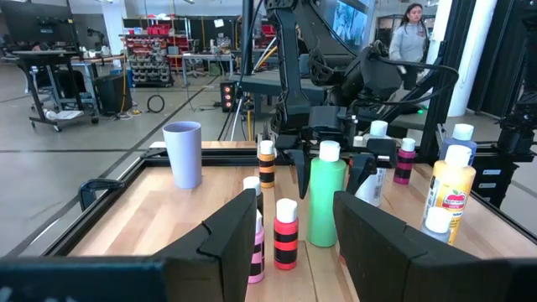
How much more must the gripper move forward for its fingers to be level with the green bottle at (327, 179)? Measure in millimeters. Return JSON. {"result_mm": 251}
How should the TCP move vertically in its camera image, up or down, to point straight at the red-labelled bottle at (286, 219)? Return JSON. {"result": "down"}
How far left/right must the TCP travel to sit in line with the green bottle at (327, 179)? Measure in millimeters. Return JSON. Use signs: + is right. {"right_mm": 69}
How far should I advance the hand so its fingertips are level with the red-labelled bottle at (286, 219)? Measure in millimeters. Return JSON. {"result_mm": 203}
